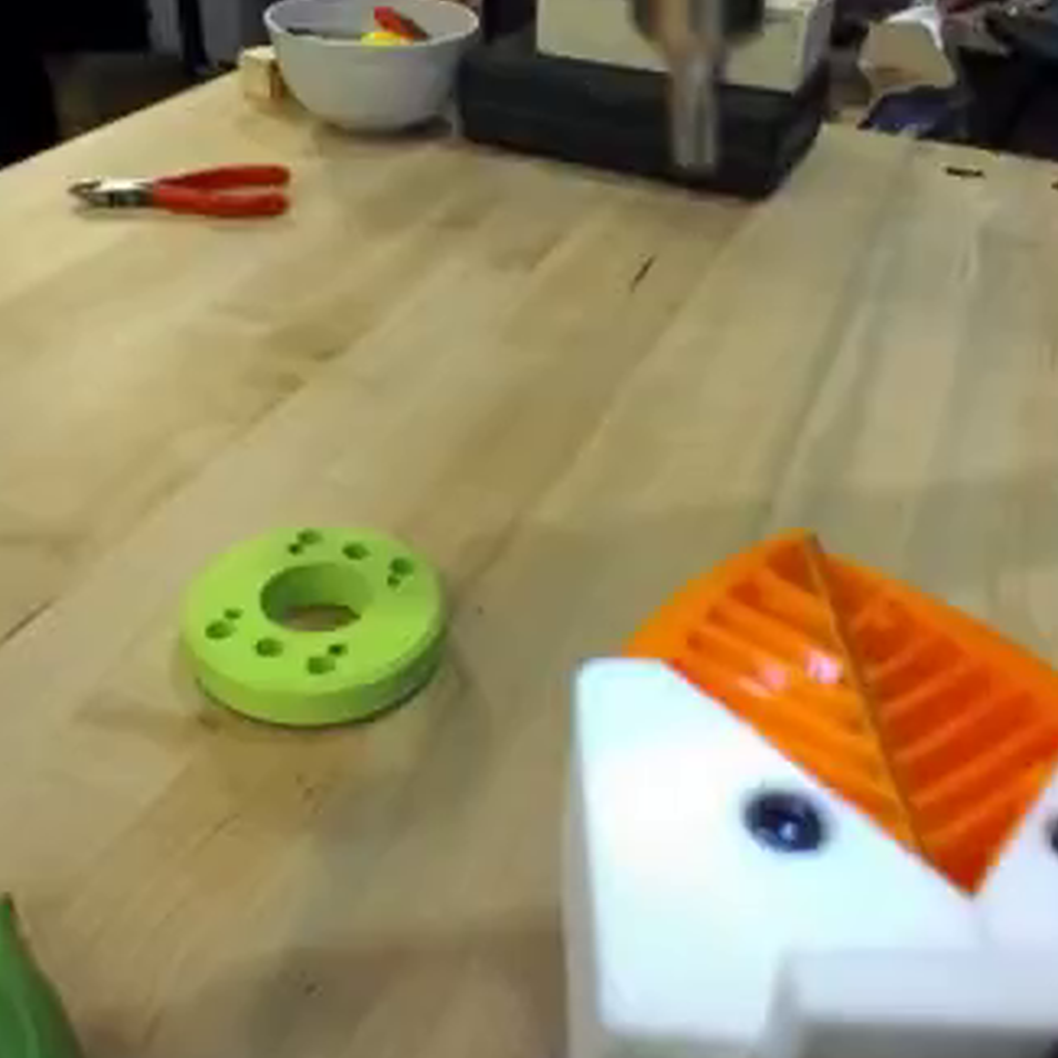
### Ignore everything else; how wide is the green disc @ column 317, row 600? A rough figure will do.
The width across the green disc @ column 317, row 600 works out to 3in.

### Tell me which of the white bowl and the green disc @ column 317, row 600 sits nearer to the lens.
For the white bowl versus the green disc @ column 317, row 600, closer to the camera is the green disc.

